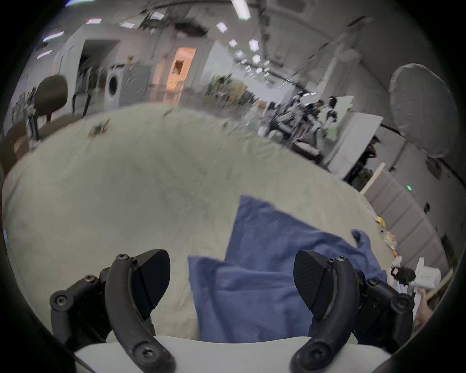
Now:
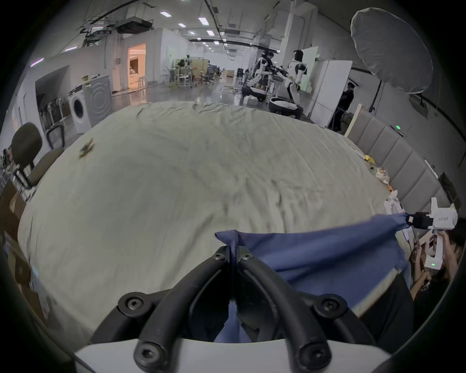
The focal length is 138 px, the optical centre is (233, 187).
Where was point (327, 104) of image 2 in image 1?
[347, 156]
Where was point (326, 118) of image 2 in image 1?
[343, 170]
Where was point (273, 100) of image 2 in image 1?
[297, 141]
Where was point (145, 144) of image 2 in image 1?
[160, 148]
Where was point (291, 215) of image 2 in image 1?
hidden
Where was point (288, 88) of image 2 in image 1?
[314, 132]
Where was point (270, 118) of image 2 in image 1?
[296, 160]
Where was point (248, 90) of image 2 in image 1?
[275, 125]
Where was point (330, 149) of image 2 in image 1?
[348, 207]
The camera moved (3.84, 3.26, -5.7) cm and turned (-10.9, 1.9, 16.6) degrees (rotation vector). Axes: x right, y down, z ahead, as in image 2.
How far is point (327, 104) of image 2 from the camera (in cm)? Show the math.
Match in image 1: (347, 156)
Lens distortion: too large to triangulate
Depth by eye ≈ 221.3 cm
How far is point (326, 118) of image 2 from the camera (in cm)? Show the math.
Match in image 1: (343, 170)
Lens distortion: too large to triangulate
Depth by eye ≈ 228.3 cm
